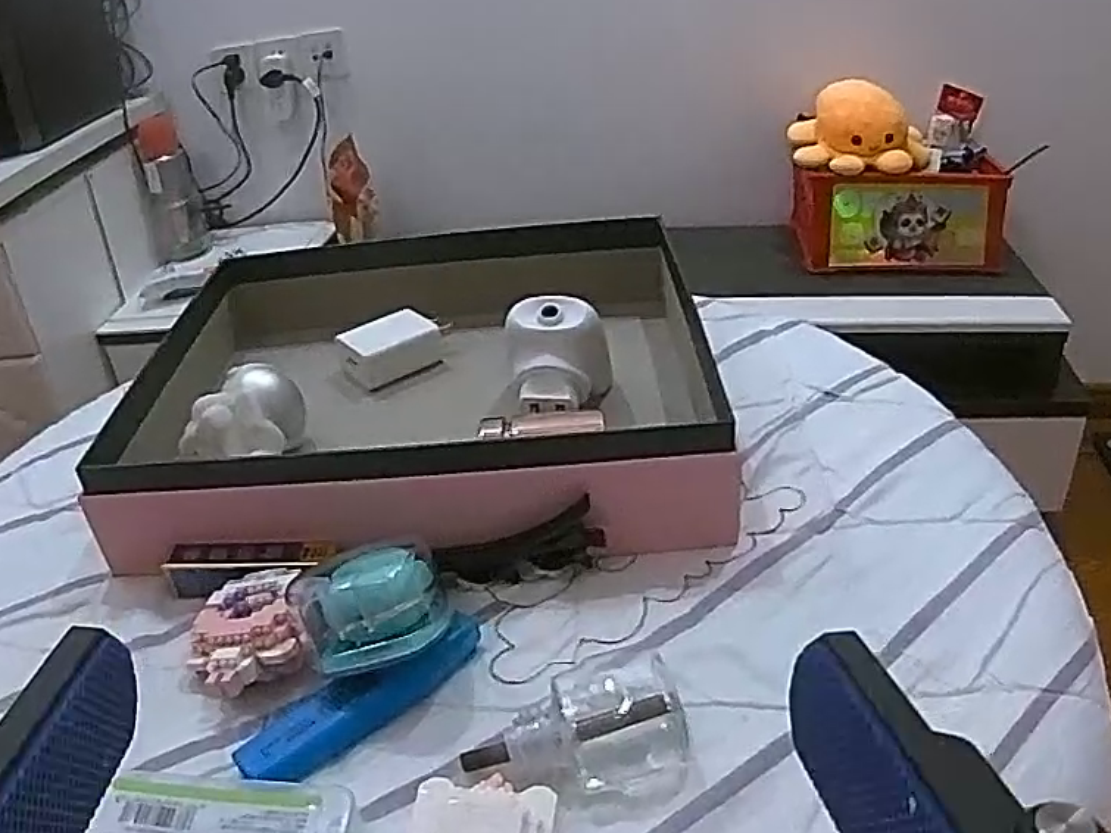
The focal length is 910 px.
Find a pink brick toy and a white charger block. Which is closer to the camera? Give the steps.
Pink brick toy: pixel (249, 636), depth: about 32.3 cm
White charger block: pixel (396, 343), depth: about 50.5 cm
Compare the depths: 32.3 < 50.5
Answer: pink brick toy
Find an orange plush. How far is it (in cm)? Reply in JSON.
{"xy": [861, 131], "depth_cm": 117.2}
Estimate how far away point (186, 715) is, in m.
0.319
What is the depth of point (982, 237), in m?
1.197
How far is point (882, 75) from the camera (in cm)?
130.9
